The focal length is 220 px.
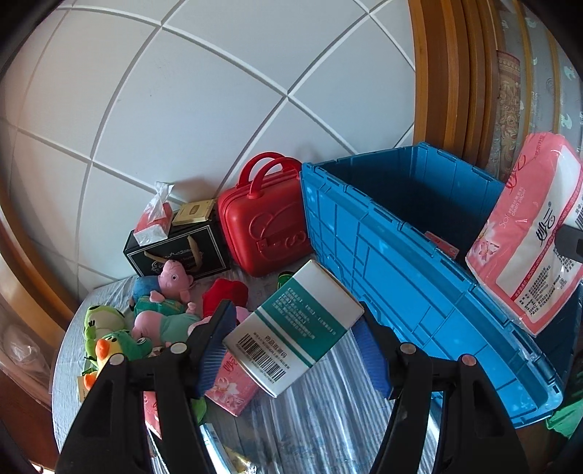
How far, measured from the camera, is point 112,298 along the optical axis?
1.950 feet

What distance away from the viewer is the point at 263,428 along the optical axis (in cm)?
32.0

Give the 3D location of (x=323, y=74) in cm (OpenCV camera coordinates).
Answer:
(9.1, -48.6, 49.2)

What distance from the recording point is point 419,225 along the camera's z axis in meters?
0.626

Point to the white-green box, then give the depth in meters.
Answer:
[292, 325], 0.093 meters

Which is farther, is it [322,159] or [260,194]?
[322,159]

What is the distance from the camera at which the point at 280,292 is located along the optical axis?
0.322 ft

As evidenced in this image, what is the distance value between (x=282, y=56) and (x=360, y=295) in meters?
0.611

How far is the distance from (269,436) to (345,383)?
0.185 metres

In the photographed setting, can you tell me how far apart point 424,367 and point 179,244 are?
23.24 inches

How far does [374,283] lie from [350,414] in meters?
0.262

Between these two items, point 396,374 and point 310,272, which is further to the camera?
point 310,272

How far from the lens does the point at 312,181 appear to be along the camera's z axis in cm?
40.4

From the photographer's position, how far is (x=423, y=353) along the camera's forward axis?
2.70 inches

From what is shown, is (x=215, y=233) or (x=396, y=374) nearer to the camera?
(x=396, y=374)

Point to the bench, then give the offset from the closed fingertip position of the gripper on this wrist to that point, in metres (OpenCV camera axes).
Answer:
[310,419], offset (0.036, 0.291, 0.200)

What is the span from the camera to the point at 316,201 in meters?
0.419

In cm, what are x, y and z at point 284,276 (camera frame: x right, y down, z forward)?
(-1.7, 7.2, 55.2)

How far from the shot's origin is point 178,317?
43.5 cm

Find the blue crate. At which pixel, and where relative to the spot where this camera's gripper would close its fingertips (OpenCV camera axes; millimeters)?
(401,263), offset (134, -15, 119)
